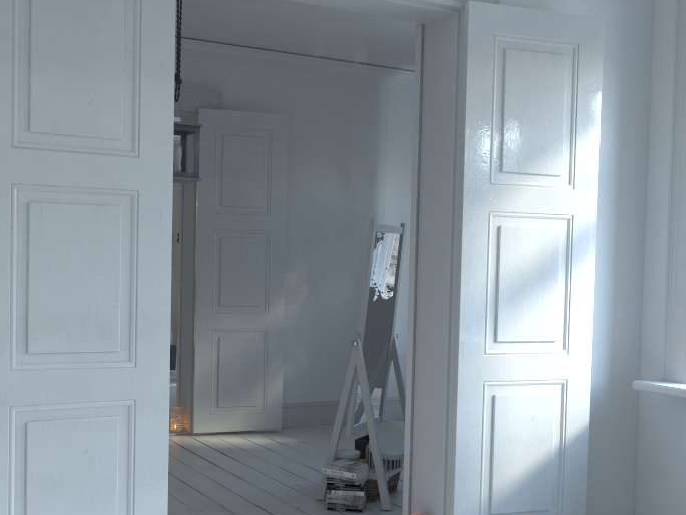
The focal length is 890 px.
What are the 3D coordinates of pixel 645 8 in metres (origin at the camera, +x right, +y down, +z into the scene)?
(1.43, -1.17, 4.37)

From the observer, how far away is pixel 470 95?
3757mm

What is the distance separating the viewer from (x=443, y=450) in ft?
12.5

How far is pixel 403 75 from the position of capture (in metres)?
7.22

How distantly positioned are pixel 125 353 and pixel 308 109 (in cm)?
416

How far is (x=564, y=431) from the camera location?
3.94m

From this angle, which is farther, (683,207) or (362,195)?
(362,195)

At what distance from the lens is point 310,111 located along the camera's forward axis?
6885 mm

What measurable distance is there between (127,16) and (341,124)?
13.4 feet

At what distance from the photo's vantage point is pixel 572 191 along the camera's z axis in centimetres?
394

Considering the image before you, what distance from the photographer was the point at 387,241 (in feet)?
15.9

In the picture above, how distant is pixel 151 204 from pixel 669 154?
99.2 inches

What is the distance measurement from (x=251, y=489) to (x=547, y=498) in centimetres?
171

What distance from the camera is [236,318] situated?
6.45 m

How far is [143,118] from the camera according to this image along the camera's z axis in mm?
3035

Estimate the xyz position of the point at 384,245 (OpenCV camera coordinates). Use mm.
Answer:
(222, -61, 4803)

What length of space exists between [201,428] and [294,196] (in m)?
1.88

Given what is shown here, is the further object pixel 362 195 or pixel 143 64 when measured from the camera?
pixel 362 195

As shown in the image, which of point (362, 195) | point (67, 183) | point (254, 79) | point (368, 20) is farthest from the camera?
point (362, 195)

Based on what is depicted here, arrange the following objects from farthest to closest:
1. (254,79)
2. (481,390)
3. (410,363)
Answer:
(254,79) > (410,363) > (481,390)

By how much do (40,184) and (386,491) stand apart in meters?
2.50

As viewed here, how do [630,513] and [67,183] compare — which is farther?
[630,513]

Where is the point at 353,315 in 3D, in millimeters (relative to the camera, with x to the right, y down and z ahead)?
(83, 461, 7090)
